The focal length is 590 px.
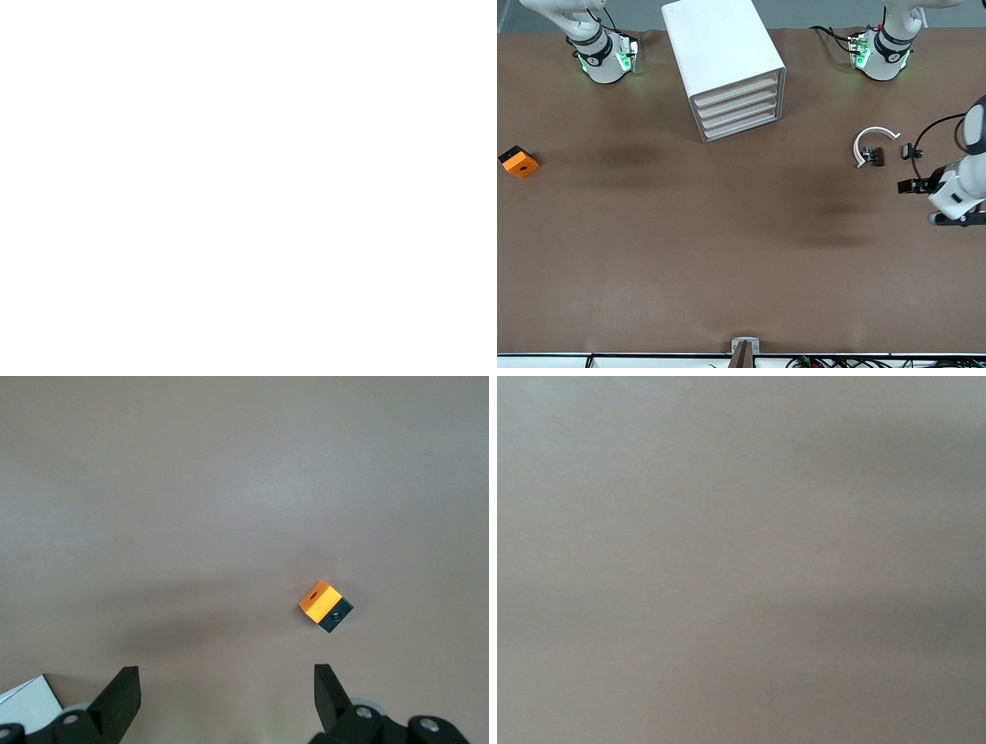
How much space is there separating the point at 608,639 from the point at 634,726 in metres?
0.06

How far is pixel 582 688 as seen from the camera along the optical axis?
0.39m

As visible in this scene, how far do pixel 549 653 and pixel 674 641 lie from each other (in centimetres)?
8.2

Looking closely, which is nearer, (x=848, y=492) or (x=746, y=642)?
(x=848, y=492)

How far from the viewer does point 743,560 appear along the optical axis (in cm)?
36.3

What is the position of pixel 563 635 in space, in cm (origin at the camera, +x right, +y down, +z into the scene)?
(-11.4, 4.9, 37.9)

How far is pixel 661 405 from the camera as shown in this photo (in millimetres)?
344

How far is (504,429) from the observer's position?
0.35m

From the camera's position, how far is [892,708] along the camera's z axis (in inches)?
15.14

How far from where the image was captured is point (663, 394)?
342 millimetres

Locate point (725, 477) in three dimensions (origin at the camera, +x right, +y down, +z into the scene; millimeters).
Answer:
(-9, -47, 352)

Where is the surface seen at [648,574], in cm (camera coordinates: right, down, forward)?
(-5.7, 1.0, 36.7)

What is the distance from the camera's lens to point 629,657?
0.38m

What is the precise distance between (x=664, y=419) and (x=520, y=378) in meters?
0.08

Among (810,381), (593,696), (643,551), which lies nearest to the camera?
(810,381)

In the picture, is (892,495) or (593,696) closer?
(892,495)

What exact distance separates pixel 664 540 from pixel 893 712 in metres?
0.19

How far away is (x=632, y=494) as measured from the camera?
356 millimetres

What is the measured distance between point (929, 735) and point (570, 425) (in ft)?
0.99

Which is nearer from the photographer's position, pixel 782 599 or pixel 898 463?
pixel 898 463

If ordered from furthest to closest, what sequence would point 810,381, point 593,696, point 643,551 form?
1. point 593,696
2. point 643,551
3. point 810,381

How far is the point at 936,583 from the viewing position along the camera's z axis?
1.191 feet

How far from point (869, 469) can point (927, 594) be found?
0.09 meters
